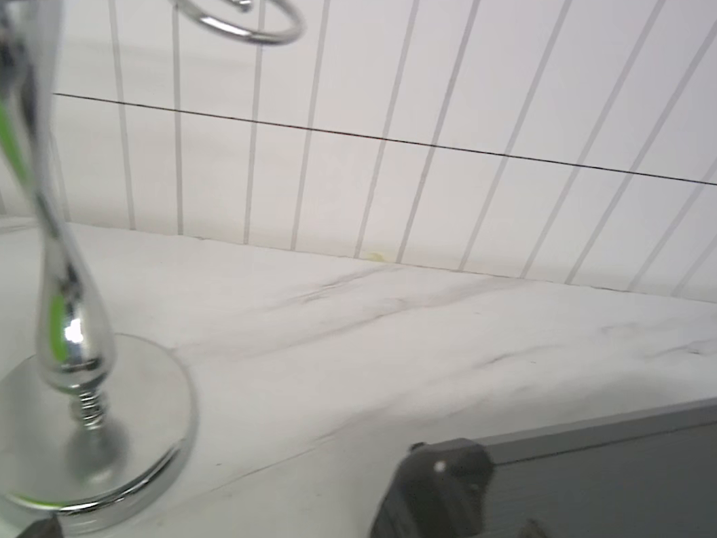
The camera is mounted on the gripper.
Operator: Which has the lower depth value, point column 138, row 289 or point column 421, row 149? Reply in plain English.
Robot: In the depth comparison of point column 138, row 289 and point column 421, row 149, the closer one is point column 138, row 289.
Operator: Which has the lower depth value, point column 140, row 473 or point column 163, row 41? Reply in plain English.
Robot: In the depth comparison of point column 140, row 473 and point column 163, row 41, the closer one is point column 140, row 473.
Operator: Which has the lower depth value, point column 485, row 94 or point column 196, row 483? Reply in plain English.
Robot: In the depth comparison of point column 485, row 94 and point column 196, row 483, the closer one is point column 196, row 483.
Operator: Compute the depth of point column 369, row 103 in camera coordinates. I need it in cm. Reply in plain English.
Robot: Point column 369, row 103 lies at roughly 46.8 cm from the camera.
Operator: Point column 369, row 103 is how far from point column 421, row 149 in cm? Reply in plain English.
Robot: distance from point column 421, row 149 to point column 369, row 103 is roughly 7.3 cm
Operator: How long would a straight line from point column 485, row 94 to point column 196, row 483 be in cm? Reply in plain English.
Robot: The actual distance between point column 485, row 94 and point column 196, row 483 is close to 41.7 cm.
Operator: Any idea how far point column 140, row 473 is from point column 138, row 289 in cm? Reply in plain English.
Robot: Point column 140, row 473 and point column 138, row 289 sit about 19.5 cm from each other.
